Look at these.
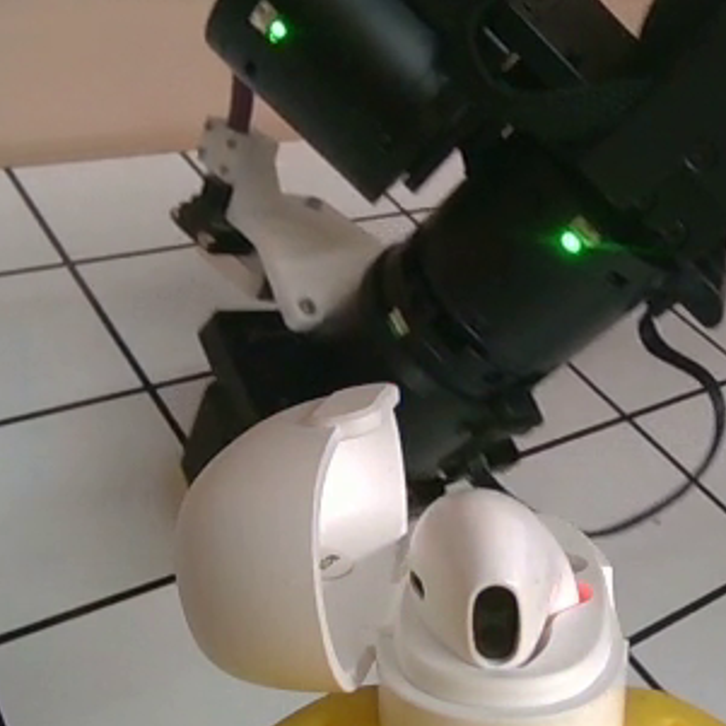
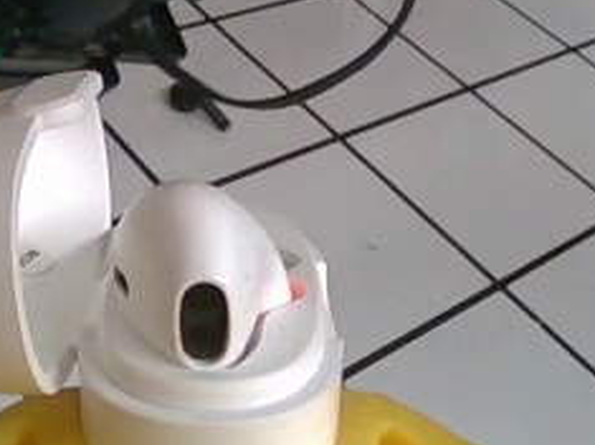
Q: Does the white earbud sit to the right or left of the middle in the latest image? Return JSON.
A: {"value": "left"}
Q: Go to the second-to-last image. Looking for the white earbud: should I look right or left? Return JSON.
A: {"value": "right"}
